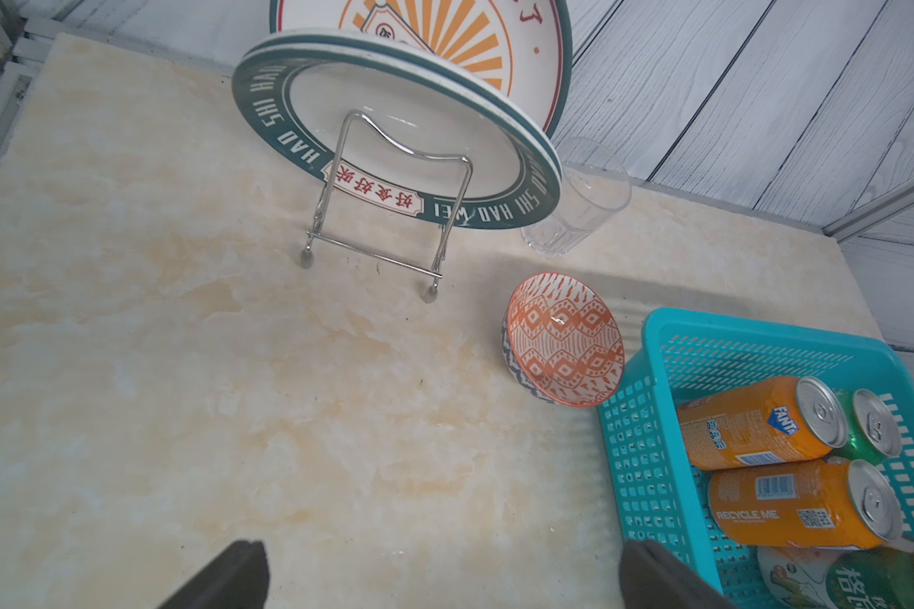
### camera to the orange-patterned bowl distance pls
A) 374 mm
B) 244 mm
A

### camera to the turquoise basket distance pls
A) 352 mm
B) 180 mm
A

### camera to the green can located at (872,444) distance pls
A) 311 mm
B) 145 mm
A

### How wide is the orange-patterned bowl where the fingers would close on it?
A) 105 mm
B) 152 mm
A

